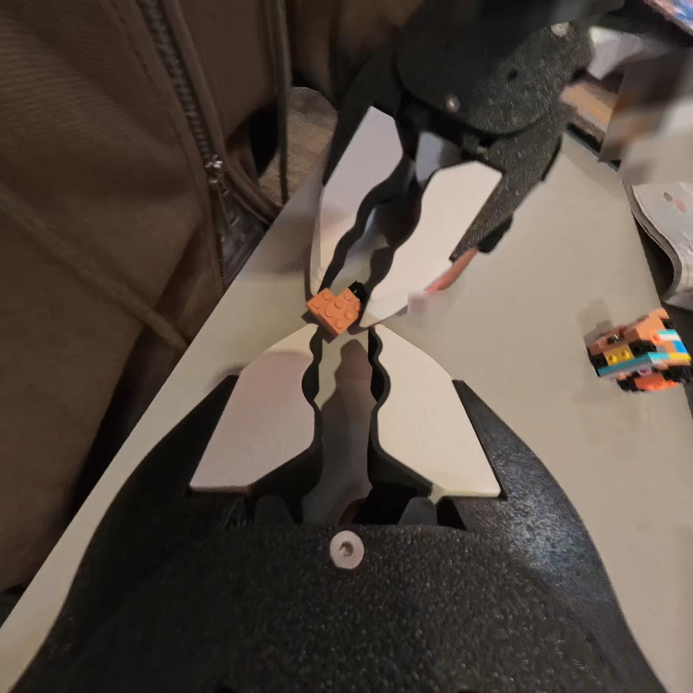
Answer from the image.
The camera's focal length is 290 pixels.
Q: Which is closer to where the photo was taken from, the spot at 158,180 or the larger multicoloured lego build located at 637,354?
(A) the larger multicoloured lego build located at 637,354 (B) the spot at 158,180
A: (B) the spot at 158,180
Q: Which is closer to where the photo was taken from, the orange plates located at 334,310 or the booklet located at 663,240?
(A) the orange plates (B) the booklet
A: (A) the orange plates
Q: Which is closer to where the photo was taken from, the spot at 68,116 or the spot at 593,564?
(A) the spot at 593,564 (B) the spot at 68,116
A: (A) the spot at 593,564
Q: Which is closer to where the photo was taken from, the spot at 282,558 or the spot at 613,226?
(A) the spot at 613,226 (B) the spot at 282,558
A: (B) the spot at 282,558
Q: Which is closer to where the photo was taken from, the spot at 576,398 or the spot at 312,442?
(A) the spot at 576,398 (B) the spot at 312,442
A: (B) the spot at 312,442
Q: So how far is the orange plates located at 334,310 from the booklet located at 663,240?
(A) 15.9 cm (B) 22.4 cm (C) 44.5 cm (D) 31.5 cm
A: (D) 31.5 cm
